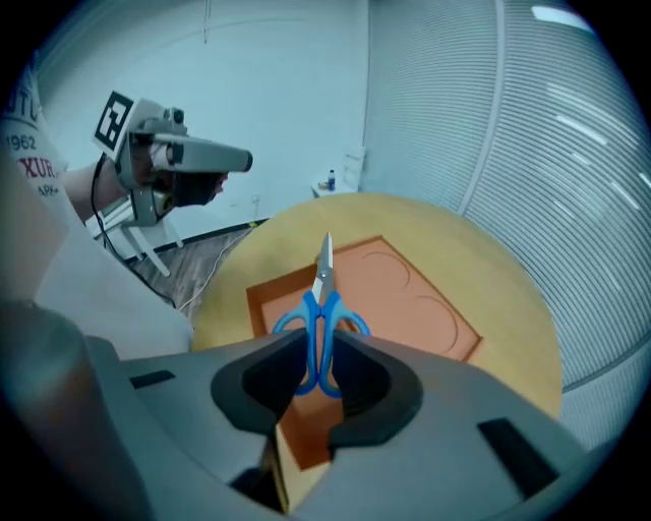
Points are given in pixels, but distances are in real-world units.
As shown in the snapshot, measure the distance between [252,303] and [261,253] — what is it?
0.523ft

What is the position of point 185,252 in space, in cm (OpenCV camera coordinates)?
(-170.7, -5.8, 151.8)

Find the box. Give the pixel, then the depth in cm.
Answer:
[407, 296], 19.8 cm

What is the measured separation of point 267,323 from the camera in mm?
240

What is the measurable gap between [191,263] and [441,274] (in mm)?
2073

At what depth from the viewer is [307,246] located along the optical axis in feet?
1.248

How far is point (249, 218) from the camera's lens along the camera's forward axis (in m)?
1.734

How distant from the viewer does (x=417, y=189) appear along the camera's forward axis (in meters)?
0.894

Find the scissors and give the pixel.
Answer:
[321, 304]

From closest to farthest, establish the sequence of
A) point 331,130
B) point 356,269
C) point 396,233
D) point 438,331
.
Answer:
point 438,331 → point 356,269 → point 396,233 → point 331,130

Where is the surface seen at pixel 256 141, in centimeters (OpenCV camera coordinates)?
(-65.3, -112.4, 121.6)

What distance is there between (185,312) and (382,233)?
159.5 centimetres

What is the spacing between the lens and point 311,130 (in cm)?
129.6

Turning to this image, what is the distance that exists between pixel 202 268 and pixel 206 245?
386 millimetres

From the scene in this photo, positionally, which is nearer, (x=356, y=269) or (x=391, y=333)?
(x=391, y=333)

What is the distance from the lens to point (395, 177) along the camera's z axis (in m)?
1.056

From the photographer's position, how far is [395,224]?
0.466 meters

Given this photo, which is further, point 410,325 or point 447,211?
point 447,211

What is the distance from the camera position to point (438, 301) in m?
0.187
